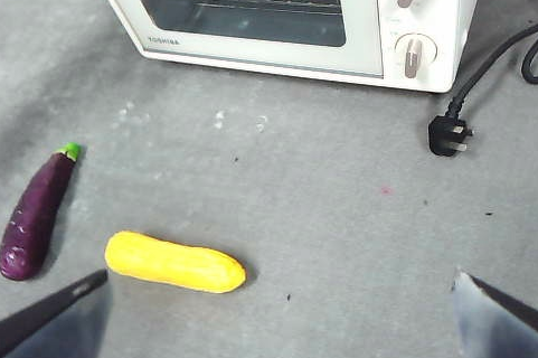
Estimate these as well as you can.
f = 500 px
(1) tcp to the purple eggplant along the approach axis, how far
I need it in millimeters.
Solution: 318 mm.
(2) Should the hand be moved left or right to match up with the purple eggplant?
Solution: Left.
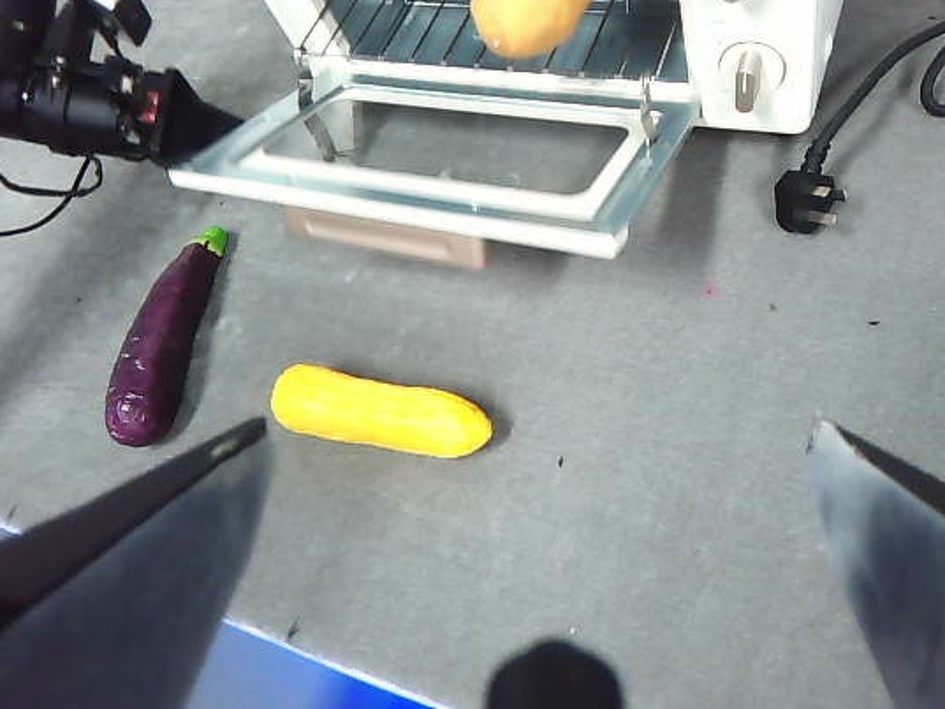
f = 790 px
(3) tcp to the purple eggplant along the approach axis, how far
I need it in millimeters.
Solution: 316 mm.
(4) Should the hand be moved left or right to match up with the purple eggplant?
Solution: Left.
